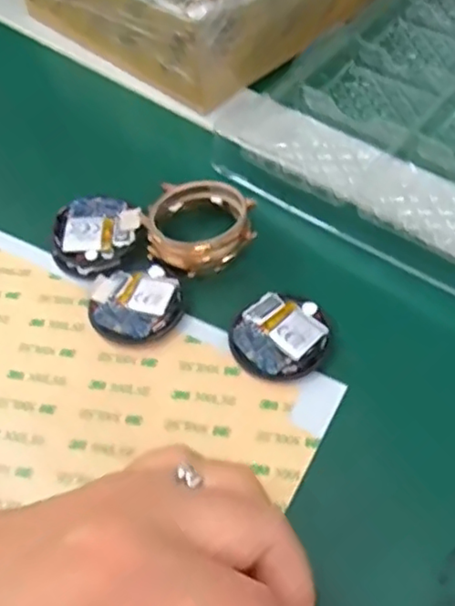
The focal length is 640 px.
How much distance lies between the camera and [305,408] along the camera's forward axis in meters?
0.257

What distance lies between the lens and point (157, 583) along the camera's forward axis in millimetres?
173

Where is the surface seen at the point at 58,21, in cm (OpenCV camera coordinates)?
(-11.5, -19.2, 43.1)

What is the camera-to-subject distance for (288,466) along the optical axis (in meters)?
0.245

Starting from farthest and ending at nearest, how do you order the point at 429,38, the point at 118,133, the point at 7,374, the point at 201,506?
1. the point at 118,133
2. the point at 429,38
3. the point at 7,374
4. the point at 201,506

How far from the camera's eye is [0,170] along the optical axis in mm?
769

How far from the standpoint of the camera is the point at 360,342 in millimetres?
278

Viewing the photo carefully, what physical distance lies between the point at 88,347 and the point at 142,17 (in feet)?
0.629

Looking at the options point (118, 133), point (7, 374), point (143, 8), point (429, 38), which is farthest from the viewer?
point (118, 133)

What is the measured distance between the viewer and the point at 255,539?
0.197 metres

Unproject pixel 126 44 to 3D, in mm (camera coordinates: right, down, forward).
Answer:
(-61, -157, 383)

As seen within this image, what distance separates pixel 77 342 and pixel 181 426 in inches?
2.54

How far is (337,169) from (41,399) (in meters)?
0.183

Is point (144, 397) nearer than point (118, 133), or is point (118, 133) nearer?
point (144, 397)

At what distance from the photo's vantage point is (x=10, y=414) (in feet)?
0.886

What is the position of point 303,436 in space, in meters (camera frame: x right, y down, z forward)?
(0.029, 0.051, 0.250)

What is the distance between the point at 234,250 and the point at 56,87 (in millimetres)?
453

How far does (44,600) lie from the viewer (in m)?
0.169

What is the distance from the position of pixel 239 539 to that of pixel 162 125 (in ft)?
1.920

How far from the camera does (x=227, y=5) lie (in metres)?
0.331

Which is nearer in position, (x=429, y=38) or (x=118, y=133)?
(x=429, y=38)

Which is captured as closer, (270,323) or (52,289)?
(270,323)

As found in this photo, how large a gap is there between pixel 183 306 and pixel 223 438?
2.50 inches
